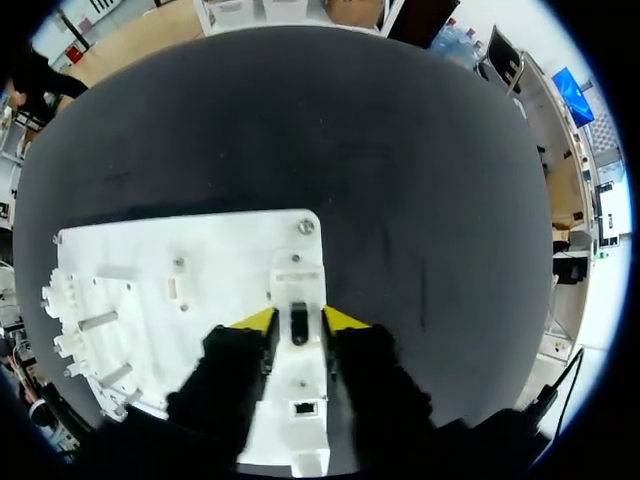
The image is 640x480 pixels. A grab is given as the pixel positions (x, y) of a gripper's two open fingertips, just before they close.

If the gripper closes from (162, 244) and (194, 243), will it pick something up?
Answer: No

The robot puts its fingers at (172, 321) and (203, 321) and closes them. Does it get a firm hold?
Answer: No

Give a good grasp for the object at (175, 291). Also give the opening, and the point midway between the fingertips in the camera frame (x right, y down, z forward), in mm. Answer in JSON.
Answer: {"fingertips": [[162, 290], [203, 293]], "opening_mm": 35, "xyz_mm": [-86, 39, 121]}

